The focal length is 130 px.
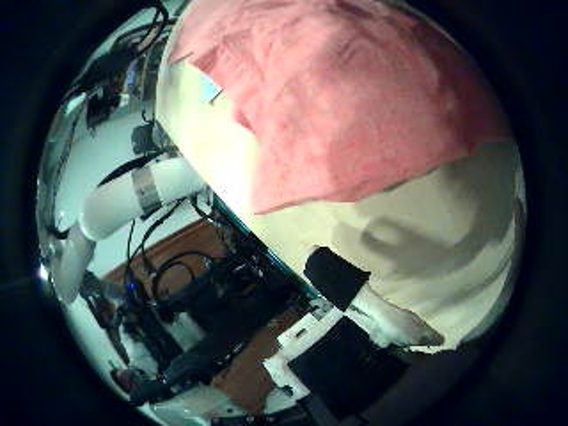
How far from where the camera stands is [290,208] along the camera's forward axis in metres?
0.113

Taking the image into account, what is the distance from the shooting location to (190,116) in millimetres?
157

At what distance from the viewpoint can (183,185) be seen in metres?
0.249

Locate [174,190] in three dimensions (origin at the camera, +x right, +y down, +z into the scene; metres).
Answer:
(-0.223, -0.039, 0.237)

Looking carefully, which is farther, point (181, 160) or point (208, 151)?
point (181, 160)

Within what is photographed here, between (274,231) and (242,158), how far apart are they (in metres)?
0.081

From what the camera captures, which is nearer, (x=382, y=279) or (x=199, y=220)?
(x=382, y=279)

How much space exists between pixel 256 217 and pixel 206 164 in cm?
11.5

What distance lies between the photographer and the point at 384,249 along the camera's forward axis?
0.242ft

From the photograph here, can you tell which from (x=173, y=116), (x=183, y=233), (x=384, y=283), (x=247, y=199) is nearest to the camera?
(x=384, y=283)

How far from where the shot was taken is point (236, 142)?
119mm

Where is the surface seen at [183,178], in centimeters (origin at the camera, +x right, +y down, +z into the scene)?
(-20.5, -6.6, 24.4)

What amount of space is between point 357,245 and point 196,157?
0.252m

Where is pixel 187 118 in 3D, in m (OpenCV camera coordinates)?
(-0.155, -0.153, 0.166)

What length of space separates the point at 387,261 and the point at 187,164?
354mm

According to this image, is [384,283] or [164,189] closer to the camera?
[384,283]

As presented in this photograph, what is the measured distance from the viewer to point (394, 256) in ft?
0.229

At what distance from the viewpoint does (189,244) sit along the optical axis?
126.9 cm

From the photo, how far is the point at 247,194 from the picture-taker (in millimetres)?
143

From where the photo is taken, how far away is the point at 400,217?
0.199 ft

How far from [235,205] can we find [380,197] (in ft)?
0.516

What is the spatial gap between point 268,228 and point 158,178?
252mm

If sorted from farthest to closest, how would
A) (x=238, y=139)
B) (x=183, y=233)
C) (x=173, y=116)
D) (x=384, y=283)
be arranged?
1. (x=183, y=233)
2. (x=173, y=116)
3. (x=238, y=139)
4. (x=384, y=283)
